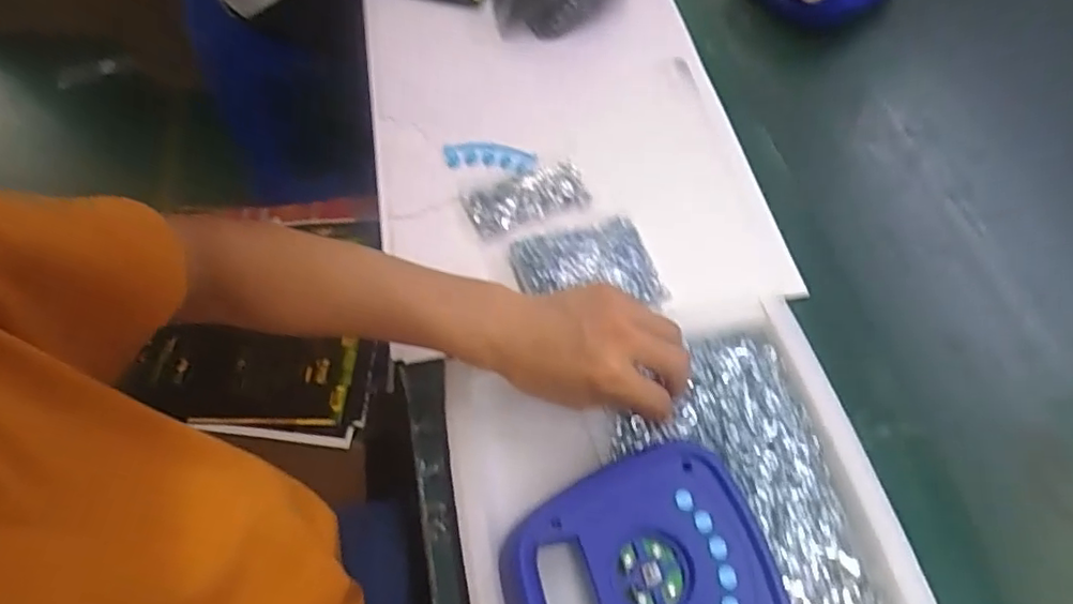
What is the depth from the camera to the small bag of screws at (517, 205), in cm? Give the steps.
Edges: (467, 219), (582, 179)
True size across the line of sight ≈ 12.1 cm
Apparent size = √((582 − 467)² + (219 − 179)²) = 122 px
Focal length ≈ 660 px
Distance from the camera = focal length × true size / apparent size = 660 × 12.1 / 122 = 65.5 cm
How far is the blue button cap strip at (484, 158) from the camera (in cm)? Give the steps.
Edges: (443, 154), (538, 159)
True size across the line of sight ≈ 10.0 cm
Apparent size = √((538 − 443)² + (159 − 154)²) = 95 px
Distance from the camera = focal length × true size / apparent size = 660 × 10.0 / 95 = 69.5 cm
